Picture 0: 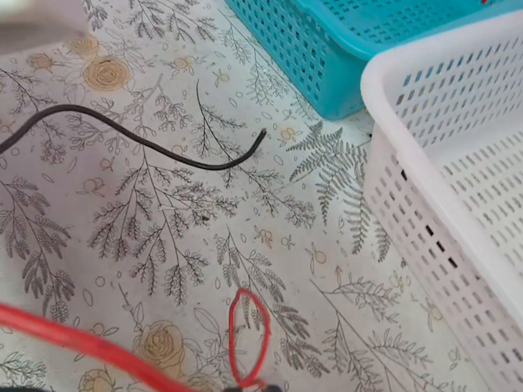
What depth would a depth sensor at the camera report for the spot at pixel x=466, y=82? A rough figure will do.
Roughly 31 centimetres.
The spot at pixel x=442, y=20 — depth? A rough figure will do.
Roughly 48 centimetres.
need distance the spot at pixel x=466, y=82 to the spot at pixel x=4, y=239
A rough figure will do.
Roughly 34 centimetres.
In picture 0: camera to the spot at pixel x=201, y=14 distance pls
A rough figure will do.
Roughly 41 centimetres.
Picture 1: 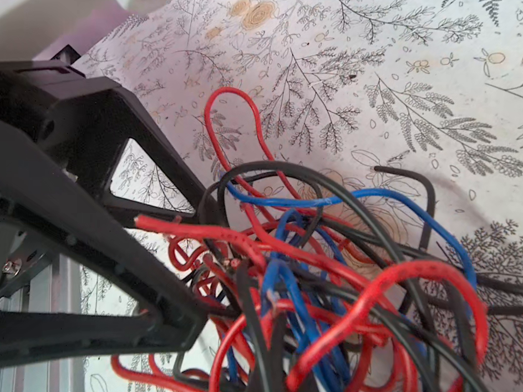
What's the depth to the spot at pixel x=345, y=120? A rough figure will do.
Roughly 24 centimetres.
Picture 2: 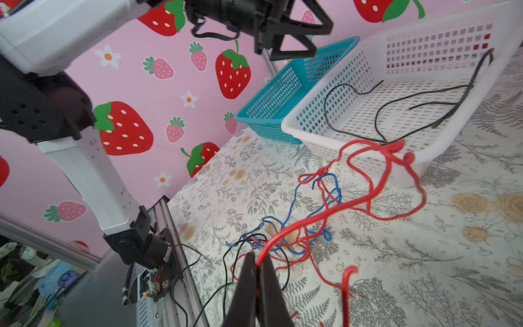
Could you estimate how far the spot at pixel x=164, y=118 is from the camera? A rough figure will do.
Roughly 69 centimetres.
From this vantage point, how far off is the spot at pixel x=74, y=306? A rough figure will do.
Roughly 55 centimetres.
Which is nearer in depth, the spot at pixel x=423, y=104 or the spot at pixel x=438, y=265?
The spot at pixel x=438, y=265.
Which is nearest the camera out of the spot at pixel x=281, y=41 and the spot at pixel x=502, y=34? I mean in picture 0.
The spot at pixel x=502, y=34.
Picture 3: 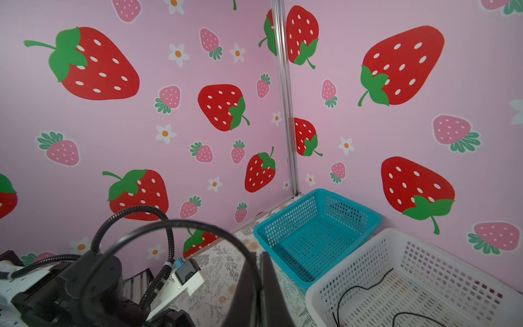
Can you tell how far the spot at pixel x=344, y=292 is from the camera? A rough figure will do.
Roughly 45 centimetres.
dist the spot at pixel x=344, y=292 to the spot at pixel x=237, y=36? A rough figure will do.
Roughly 82 centimetres.
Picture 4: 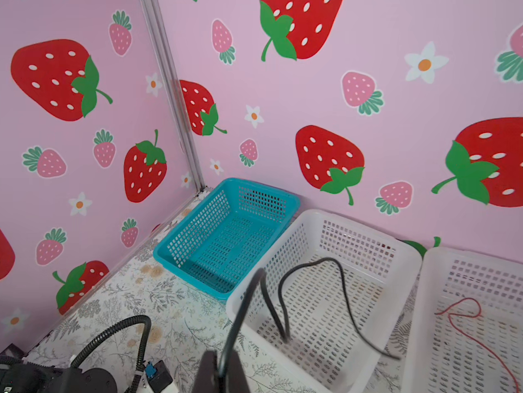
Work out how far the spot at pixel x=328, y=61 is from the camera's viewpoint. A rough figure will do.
Roughly 62 centimetres.
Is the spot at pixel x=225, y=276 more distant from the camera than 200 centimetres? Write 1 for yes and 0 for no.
0
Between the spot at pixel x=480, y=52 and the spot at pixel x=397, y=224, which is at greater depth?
The spot at pixel x=397, y=224.
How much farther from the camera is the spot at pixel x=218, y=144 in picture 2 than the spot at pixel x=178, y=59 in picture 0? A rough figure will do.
45 centimetres.
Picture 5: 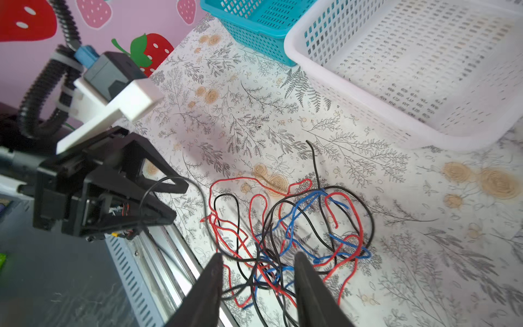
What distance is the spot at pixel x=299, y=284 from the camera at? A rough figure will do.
Roughly 8 centimetres.
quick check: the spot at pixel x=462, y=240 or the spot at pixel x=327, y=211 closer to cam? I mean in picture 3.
The spot at pixel x=462, y=240.
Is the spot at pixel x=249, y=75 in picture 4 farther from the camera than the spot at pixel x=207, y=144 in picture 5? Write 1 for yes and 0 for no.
1
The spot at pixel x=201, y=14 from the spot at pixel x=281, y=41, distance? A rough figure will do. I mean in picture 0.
Roughly 10 centimetres.
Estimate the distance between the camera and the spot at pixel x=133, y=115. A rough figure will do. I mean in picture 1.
Roughly 18 centimetres.
